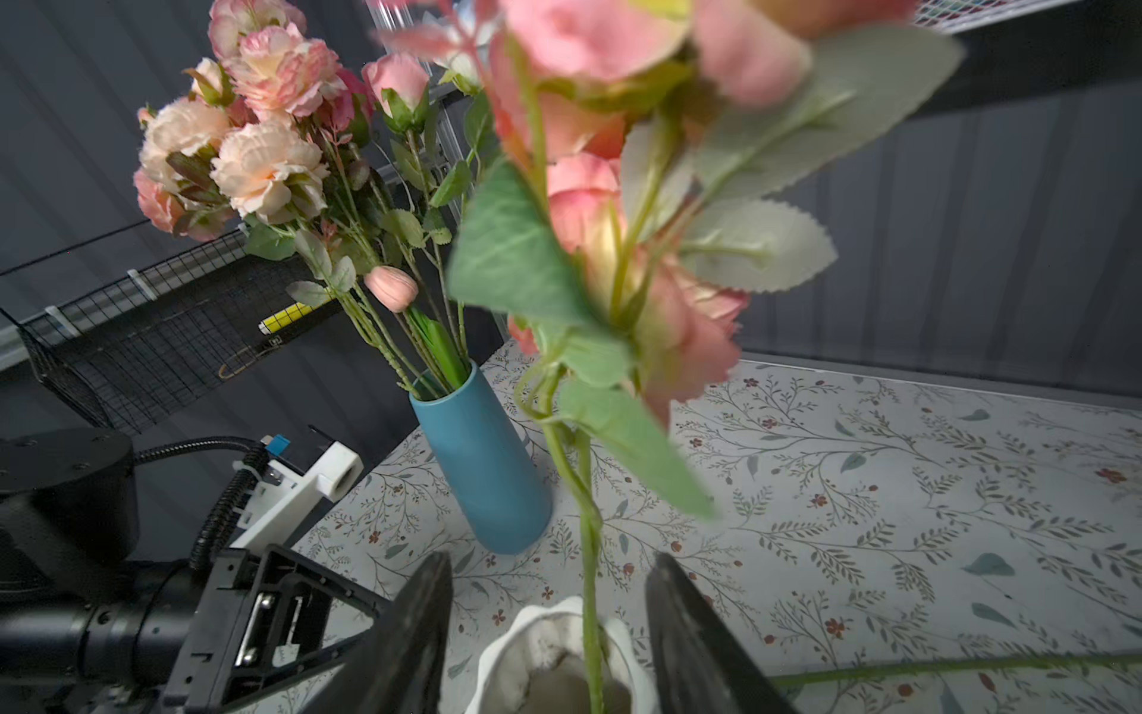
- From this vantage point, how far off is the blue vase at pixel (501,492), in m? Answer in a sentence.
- The distance between the lens and the blue vase at pixel (501,492) is 0.417 meters.
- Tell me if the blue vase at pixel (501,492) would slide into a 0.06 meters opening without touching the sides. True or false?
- false
